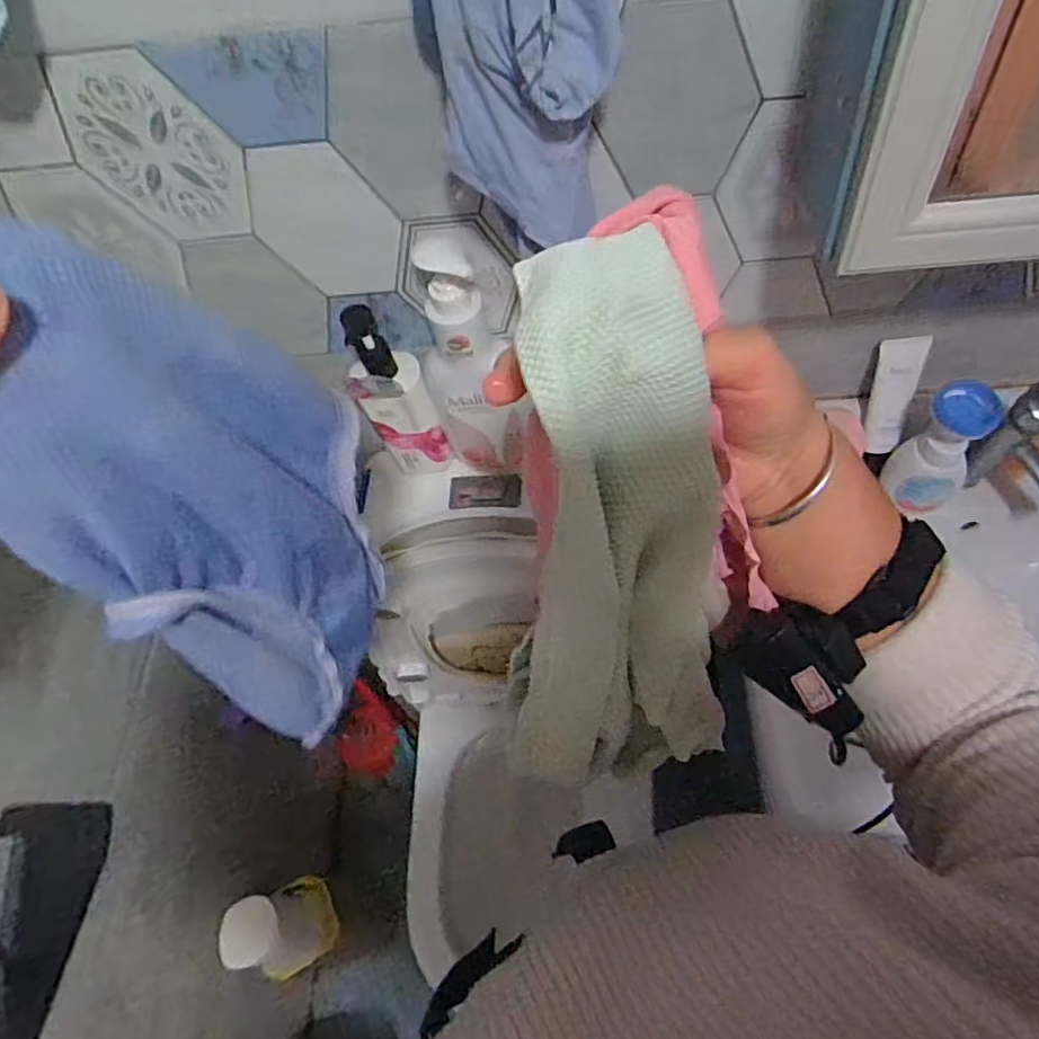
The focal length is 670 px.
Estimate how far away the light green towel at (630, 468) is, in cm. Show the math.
Endpoints: (616, 233), (616, 775)
Actual span ≈ 20.5 cm
Apparent span = 775 - 233 = 542 px
Distance = focal length · actual span / apparent span = 670 · 20.5 / 542 = 25.3 cm
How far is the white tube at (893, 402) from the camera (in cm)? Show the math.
Endpoints: (907, 337), (870, 456)
Actual span ≈ 14.2 cm
Apparent span = √((907 - 870)² + (456 - 337)²) = 125 px
Distance = focal length · actual span / apparent span = 670 · 14.2 / 125 = 76.1 cm
